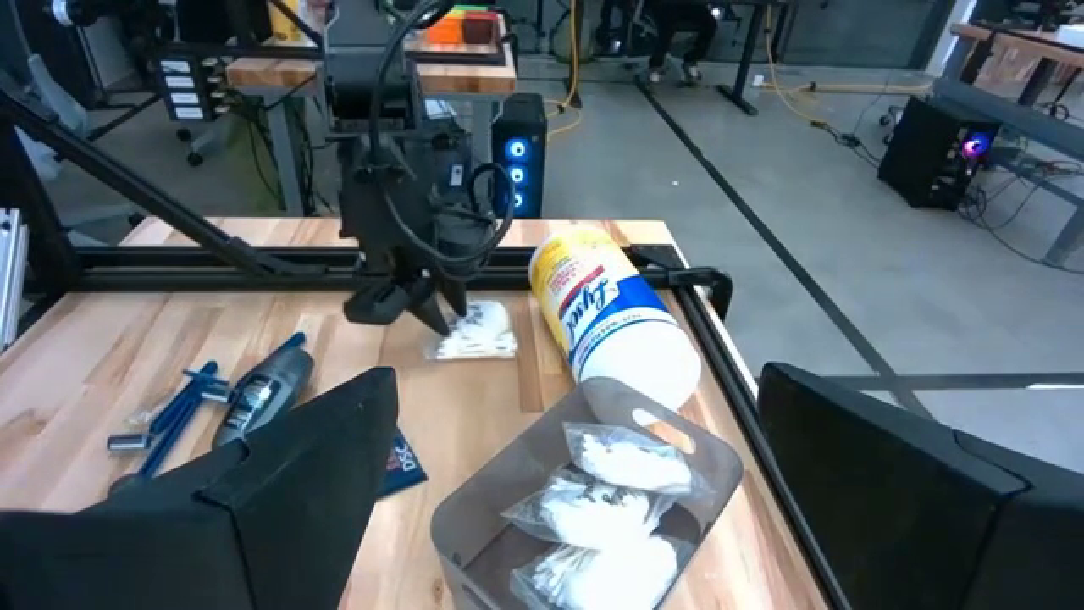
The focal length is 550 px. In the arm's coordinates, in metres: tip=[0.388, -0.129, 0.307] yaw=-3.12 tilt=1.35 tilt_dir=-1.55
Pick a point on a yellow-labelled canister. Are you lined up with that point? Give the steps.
Yellow-labelled canister: pixel (613, 322)
Going straight down, the gripper lands: below the picture
Offset right in the picture ~ 0.060 m
Offset up in the picture ~ 0.314 m
Picture right, in the arm's axes = (cos(yaw), sin(yaw)) = (cos(-3.12), sin(-3.12)) = (-1.000, -0.022)
Picture up, in the arm's axes = (-sin(yaw), cos(yaw)) = (0.022, -1.000)
Move = offset right * picture right + offset up * picture up = 0.060 * (-1.000, -0.022) + 0.314 * (0.022, -1.000) = (-0.053, -0.315) m
Target = tip + move = (0.388, -0.129) + (-0.053, -0.315) = (0.335, -0.444) m
Distance to move = sqrt((-0.053)**2 + (-0.315)**2) = 0.319 m
Lined up (within 0.02 m)? 0.319 >= 0.02, so no
